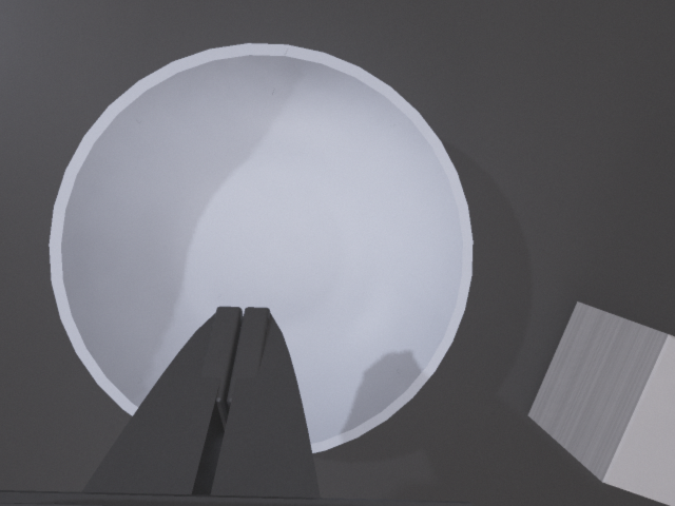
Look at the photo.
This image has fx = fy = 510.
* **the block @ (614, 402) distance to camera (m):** 0.153
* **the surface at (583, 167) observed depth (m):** 0.182
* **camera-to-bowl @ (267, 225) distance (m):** 0.169
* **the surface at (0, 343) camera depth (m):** 0.168
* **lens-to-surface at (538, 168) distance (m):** 0.181
